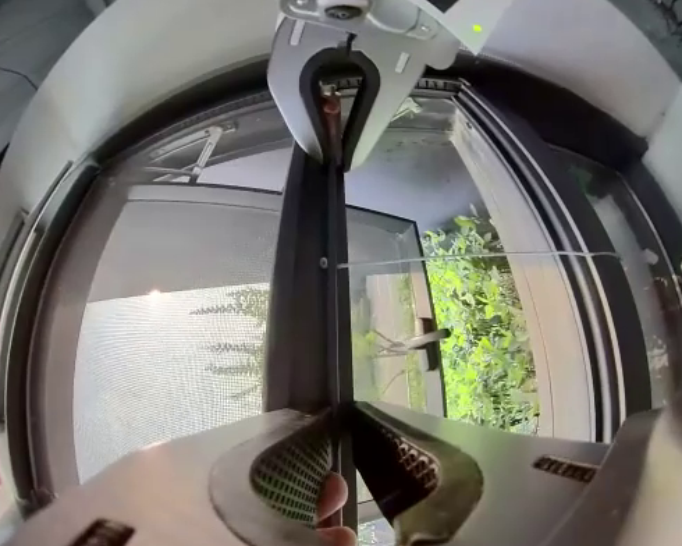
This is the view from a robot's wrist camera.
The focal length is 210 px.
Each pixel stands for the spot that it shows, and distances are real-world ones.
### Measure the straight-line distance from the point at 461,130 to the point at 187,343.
approximately 628mm

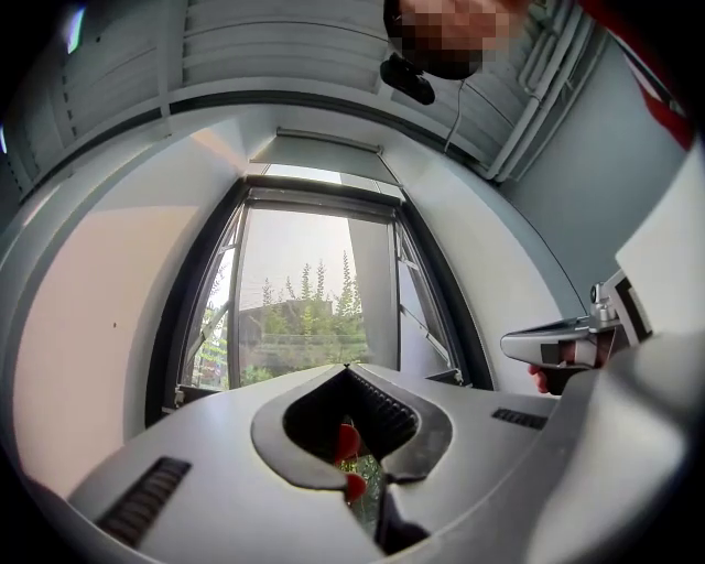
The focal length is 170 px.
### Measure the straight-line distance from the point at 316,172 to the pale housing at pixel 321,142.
approximately 500mm

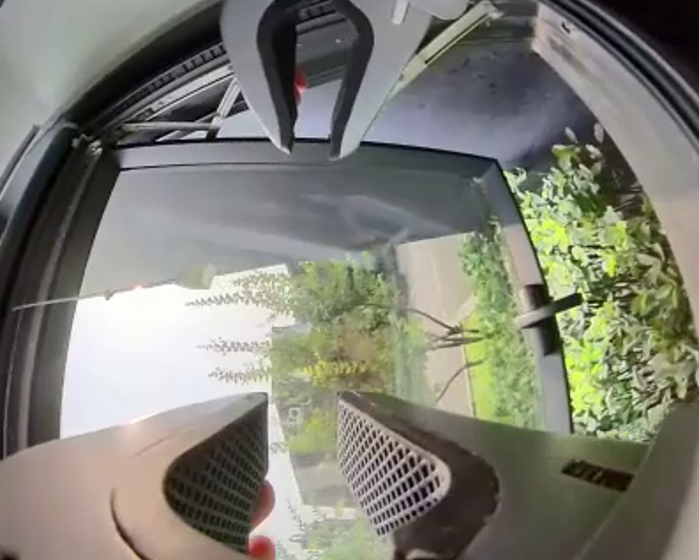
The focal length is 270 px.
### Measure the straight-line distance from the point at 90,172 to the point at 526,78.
approximately 851mm

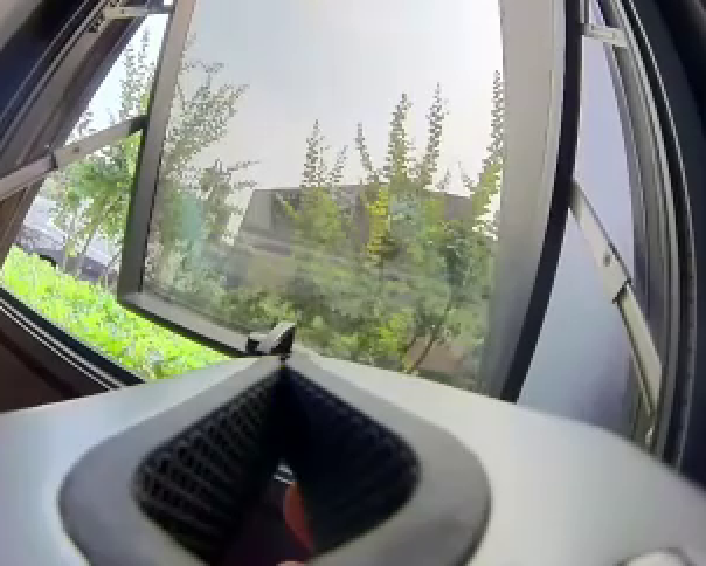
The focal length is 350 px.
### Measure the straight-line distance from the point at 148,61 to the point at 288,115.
approximately 288mm

